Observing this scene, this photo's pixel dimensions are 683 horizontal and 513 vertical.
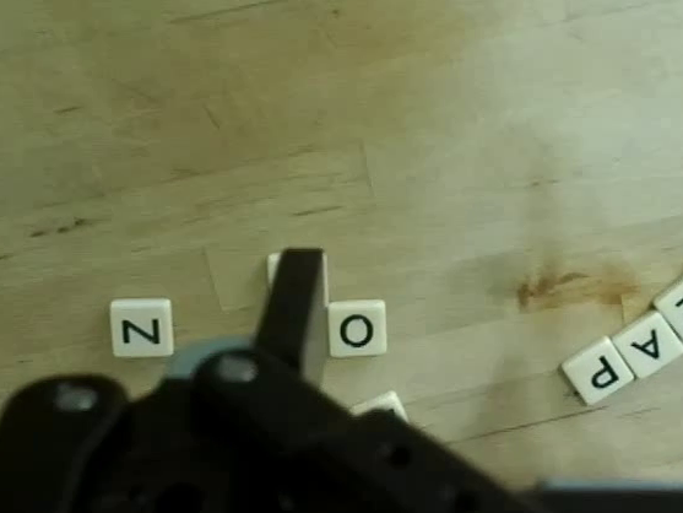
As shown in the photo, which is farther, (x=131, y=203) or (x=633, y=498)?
(x=131, y=203)

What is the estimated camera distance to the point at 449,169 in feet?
0.919

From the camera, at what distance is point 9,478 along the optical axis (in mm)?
98

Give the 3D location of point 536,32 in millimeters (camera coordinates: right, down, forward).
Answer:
(59, -68, 265)

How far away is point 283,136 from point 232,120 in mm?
16

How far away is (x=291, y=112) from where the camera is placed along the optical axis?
0.273 m

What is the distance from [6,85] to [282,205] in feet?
0.290

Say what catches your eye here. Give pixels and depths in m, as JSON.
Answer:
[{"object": "word", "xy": [681, 313], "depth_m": 0.295}]

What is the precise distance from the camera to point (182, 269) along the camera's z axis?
290 mm

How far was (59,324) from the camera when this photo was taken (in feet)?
0.972

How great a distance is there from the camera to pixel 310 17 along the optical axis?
0.262m

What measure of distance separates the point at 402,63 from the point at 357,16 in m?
0.020

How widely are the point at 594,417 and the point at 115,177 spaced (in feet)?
0.590

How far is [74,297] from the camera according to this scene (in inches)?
11.54

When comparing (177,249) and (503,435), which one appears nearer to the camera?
(177,249)

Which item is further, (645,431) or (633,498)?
(645,431)

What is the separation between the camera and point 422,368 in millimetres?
305

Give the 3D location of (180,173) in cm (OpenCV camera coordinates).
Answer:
(-4.9, -2.6, 27.9)
